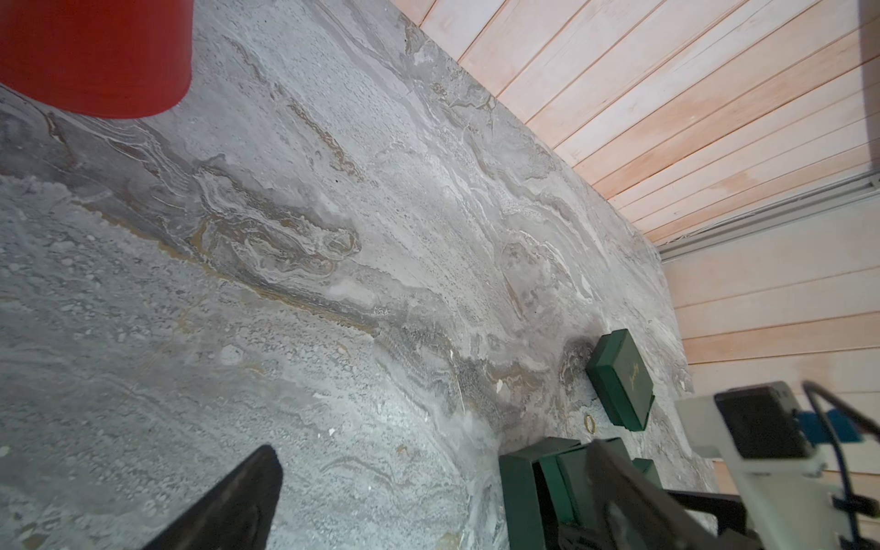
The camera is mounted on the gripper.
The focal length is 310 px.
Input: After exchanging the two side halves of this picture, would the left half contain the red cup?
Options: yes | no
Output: no
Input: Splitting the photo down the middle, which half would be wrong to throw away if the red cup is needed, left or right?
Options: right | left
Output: left
